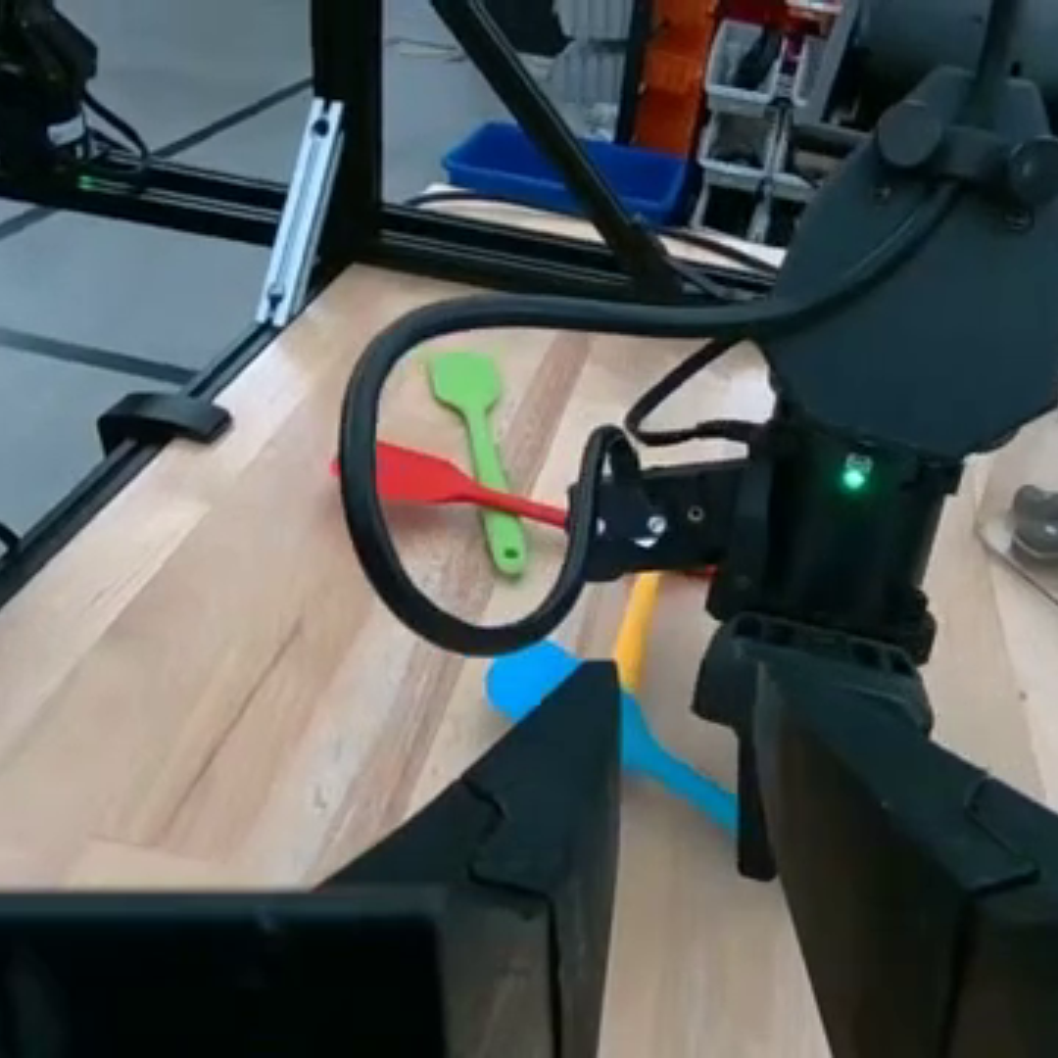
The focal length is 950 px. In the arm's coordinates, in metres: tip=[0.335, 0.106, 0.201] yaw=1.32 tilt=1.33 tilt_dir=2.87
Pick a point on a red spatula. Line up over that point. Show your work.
Red spatula: at (421, 480)
Going straight down, the gripper lands: below the picture
Offset right in the picture ~ -0.077 m
Offset up in the picture ~ 0.303 m
Picture right, in the arm's axes = (cos(yaw), sin(yaw)) = (cos(1.32), sin(1.32)) = (0.248, 0.969)
Picture up, in the arm's axes = (-sin(yaw), cos(yaw)) = (-0.969, 0.248)
Move = offset right * picture right + offset up * picture up = -0.077 * (0.248, 0.969) + 0.303 * (-0.969, 0.248) = (-0.313, 0.001) m
Goal = tip + move = (0.335, 0.106) + (-0.313, 0.001) = (0.022, 0.107) m
Distance to move = sqrt((-0.313)**2 + 0.001**2) = 0.313 m
Lined up to begin with (within 0.02 m)? 0.313 >= 0.02, so no
